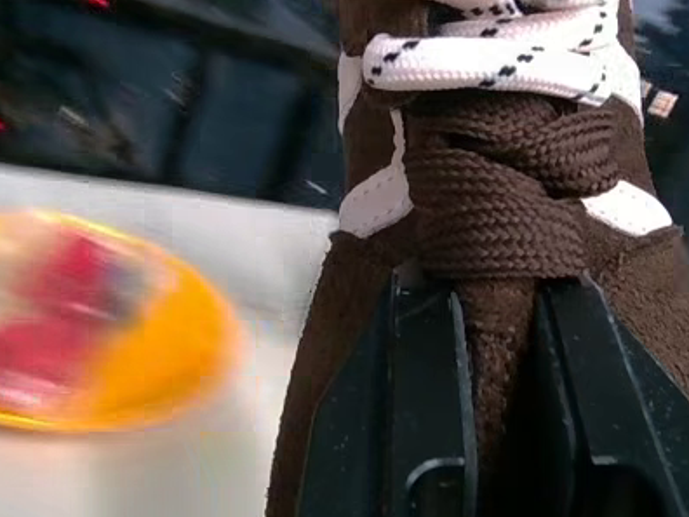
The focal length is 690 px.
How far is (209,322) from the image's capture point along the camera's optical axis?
0.423 m

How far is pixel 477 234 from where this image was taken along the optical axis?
75mm

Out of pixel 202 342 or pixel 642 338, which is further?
pixel 202 342

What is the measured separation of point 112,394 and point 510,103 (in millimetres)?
320

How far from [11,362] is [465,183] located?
0.991ft

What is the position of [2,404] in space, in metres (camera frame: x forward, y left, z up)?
(0.329, 0.153, -0.066)

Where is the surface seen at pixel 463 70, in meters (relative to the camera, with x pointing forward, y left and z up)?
(0.077, -0.014, 0.022)

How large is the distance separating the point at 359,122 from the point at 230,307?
0.379 m

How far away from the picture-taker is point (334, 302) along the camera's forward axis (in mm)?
109

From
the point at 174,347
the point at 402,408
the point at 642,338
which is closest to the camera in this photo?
the point at 402,408

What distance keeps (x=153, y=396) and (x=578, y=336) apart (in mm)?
327

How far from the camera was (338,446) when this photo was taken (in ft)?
0.207

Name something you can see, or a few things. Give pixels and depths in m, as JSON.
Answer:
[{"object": "shoe", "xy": [503, 148], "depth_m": 0.079}]

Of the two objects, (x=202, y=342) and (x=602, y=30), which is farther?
(x=202, y=342)

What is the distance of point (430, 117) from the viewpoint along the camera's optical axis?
0.083 meters

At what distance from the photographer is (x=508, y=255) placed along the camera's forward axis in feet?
0.244

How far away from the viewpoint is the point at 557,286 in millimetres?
76

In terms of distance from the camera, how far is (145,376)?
1.230ft
